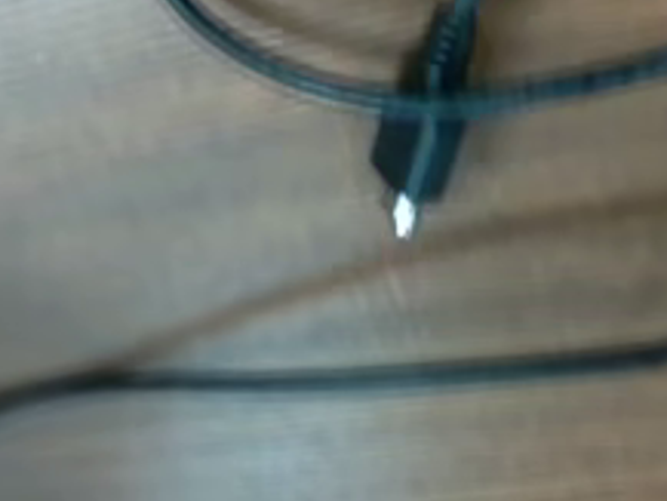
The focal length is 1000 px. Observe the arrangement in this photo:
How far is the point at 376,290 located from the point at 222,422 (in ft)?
0.22

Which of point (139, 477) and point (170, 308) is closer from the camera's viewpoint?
point (170, 308)

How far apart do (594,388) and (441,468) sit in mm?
51

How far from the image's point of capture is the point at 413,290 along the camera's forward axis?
0.25 meters

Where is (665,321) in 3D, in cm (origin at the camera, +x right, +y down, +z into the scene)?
(8.2, 1.7, 23.9)

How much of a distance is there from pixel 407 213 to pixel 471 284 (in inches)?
0.99

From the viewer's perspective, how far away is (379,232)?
0.802ft

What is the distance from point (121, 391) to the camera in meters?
0.29

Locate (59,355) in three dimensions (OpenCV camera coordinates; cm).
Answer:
(-7.5, 2.9, 28.7)

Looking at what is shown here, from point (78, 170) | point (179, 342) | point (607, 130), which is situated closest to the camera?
point (607, 130)

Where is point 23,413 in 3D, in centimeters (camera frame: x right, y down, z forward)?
(-8.9, 4.7, 30.1)

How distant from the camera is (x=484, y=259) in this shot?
0.24 m

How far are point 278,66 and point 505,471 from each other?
127 mm

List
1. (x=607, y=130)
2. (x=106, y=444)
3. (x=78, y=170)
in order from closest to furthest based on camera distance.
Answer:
(x=607, y=130), (x=78, y=170), (x=106, y=444)

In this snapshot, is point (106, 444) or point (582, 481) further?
point (106, 444)

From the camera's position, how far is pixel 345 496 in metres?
0.29

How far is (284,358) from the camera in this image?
0.888 feet

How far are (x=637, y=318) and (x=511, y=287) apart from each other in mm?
32

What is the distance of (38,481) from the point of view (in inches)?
12.37

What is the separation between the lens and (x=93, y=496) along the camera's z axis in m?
0.31

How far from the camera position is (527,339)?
0.821ft
